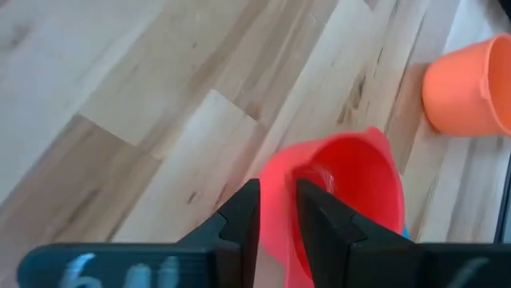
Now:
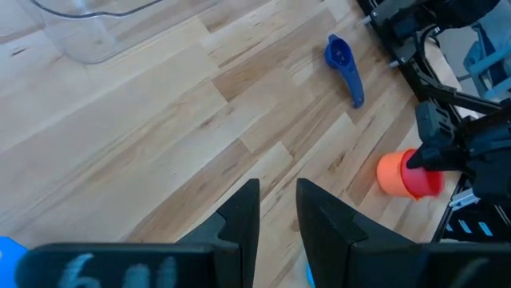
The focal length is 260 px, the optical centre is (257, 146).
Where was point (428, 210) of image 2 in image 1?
[497, 135]
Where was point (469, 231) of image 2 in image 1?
out of view
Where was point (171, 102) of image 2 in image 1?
out of view
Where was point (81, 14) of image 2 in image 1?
out of view
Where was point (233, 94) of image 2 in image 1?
out of view
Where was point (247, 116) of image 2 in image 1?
[91, 43]
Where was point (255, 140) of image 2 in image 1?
[138, 107]
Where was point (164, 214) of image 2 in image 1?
out of view
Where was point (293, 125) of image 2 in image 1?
[239, 39]
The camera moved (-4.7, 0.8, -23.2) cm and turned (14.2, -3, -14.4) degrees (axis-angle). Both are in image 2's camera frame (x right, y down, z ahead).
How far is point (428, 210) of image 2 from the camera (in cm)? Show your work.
Same point in image 1: (497, 135)
Lens distortion: small
With the camera's turn undone = (497, 135) rotated by (-14.2, 3, 14.4) degrees = (523, 270)
Parallax in x = 523 - 428 = 95 px
Pixels from centre = 523 - 257 = 266 px
Depth = (focal length * move right - pixels from centre * move ahead) / parallax = (260 * (-4.7) - 266 * (-23.2)) / 95 = (-1222 - (-6171.2)) / 95 = 4949.2 / 95 = 52.1 cm
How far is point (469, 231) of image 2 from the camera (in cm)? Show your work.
Same point in image 1: out of view, so can't triangulate
Depth by eye: about 68.6 cm
